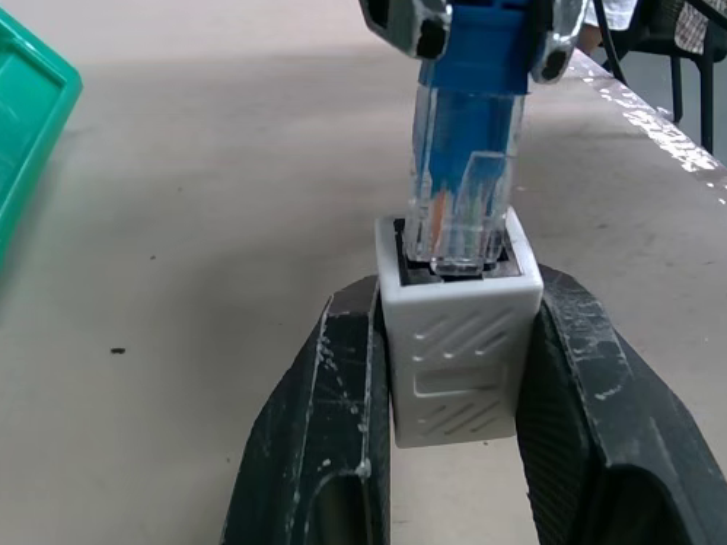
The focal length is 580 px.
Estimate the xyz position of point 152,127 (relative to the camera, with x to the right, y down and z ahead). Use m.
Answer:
(-0.094, -0.065, 0.258)

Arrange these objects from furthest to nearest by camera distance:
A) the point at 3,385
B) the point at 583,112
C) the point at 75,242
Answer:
the point at 583,112 > the point at 75,242 > the point at 3,385

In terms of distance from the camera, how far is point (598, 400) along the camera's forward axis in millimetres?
62

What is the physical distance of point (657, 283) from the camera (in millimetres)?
185

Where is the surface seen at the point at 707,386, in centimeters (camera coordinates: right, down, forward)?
(9.4, 3.1, 15.1)

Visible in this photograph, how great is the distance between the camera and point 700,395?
0.15 metres

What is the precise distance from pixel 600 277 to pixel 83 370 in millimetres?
158

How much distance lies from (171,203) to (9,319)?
0.224 ft

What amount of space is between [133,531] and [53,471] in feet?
0.08

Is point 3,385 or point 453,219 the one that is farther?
point 3,385

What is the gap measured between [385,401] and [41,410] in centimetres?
11.0

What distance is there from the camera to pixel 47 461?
132 millimetres

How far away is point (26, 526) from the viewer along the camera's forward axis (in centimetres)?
12.1

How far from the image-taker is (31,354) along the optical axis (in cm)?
15.6

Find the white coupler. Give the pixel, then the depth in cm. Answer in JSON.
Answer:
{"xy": [459, 349], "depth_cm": 7.9}

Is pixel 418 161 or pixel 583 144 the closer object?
pixel 418 161

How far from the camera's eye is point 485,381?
8.3 cm

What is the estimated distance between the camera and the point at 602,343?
0.07 metres
